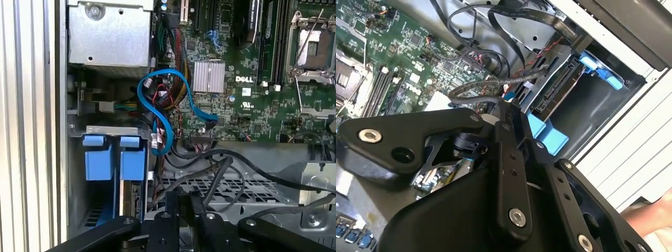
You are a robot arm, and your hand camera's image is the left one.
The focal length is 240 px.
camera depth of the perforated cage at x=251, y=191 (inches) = 12.7
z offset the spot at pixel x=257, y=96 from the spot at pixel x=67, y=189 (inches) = 6.1
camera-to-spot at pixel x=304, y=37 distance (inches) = 13.5
